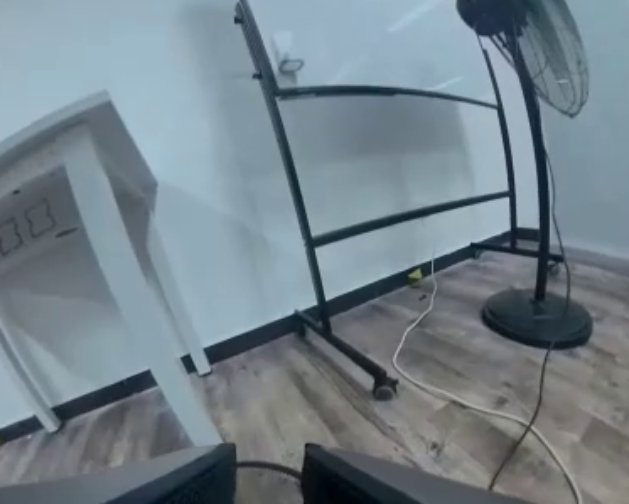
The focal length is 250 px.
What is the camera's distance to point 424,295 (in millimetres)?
1168

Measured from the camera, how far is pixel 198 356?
2.770 feet

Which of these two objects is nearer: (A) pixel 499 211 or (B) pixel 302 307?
(B) pixel 302 307

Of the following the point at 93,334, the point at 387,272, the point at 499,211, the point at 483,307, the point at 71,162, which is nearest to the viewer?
the point at 71,162

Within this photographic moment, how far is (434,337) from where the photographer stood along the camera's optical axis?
0.813 meters

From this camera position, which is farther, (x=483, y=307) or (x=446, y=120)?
(x=446, y=120)

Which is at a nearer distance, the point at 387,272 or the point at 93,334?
the point at 93,334

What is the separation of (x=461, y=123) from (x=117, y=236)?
183.3 centimetres

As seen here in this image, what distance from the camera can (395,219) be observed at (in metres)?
0.885

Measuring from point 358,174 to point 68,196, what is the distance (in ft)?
3.476

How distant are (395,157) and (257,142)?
0.673m

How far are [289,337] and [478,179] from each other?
5.072ft

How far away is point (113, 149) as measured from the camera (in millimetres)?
388

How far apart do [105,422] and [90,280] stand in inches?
20.94

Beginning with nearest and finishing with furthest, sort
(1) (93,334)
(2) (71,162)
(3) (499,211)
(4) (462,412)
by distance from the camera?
(2) (71,162) < (4) (462,412) < (1) (93,334) < (3) (499,211)

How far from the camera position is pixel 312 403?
2.002ft

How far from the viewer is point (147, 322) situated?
0.334 meters

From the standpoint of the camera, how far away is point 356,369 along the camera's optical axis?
722mm

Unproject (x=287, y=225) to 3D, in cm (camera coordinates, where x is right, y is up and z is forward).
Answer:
(-10.7, 11.0, 103.0)

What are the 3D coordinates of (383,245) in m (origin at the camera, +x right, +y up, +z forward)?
(0.338, 0.038, 1.255)

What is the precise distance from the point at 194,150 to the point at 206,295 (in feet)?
1.791

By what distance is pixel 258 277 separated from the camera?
988 millimetres

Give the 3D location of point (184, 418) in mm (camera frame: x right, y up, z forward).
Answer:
(-240, -307, 364)
